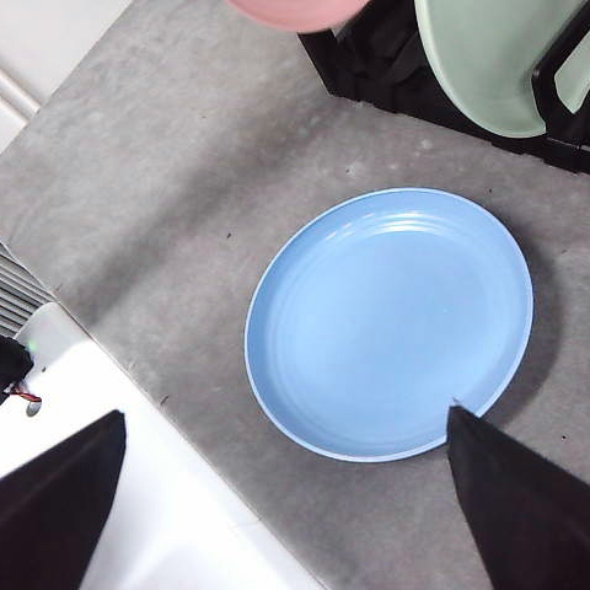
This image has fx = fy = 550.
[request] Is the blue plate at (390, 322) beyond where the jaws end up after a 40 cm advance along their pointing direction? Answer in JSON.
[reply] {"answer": false}
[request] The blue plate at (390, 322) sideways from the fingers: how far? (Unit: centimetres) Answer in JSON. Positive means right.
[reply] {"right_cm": 7.1}
